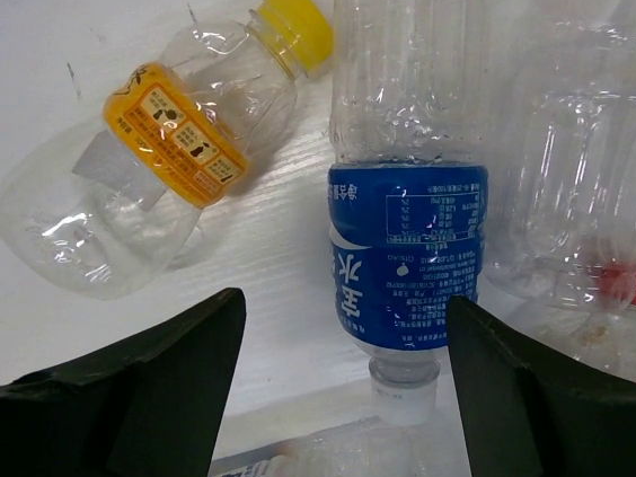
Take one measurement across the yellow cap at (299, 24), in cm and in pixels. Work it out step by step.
True size ~ 2.3 cm
Edges: (274, 50), (317, 7)
Size in the image = sqrt((317 - 274)**2 + (50 - 7)**2) = 61 px
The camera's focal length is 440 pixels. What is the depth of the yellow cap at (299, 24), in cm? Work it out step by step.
Depth = focal length * true size / size in the image = 440 * 2.3 / 61 = 16.6 cm
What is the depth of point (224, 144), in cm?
16.9
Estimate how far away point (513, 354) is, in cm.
9.2
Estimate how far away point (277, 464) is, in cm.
23.3
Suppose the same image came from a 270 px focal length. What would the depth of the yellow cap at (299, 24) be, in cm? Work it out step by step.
Depth = focal length * true size / size in the image = 270 * 2.3 / 61 = 10.2 cm
